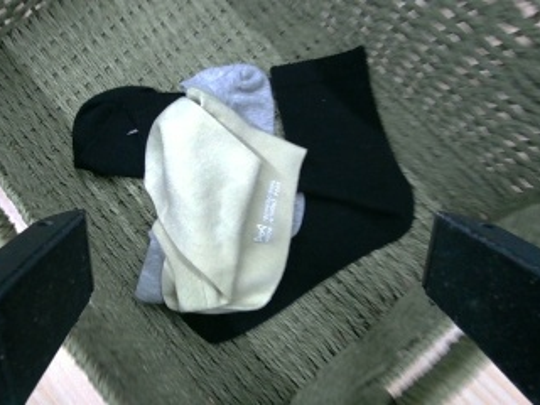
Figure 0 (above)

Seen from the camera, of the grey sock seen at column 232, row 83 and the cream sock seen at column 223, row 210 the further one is the grey sock.
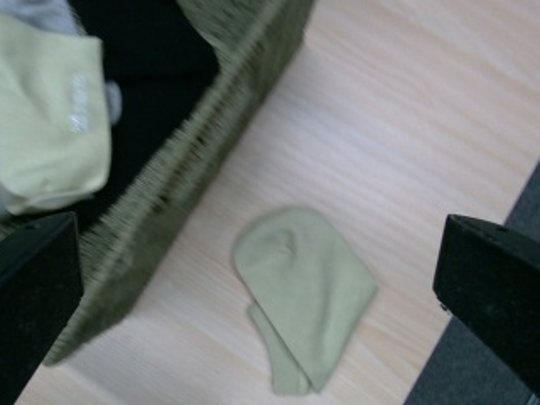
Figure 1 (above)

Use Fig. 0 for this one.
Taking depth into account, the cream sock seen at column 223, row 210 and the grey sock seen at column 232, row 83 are 100 mm apart.
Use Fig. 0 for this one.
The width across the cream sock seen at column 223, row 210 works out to 97 mm.
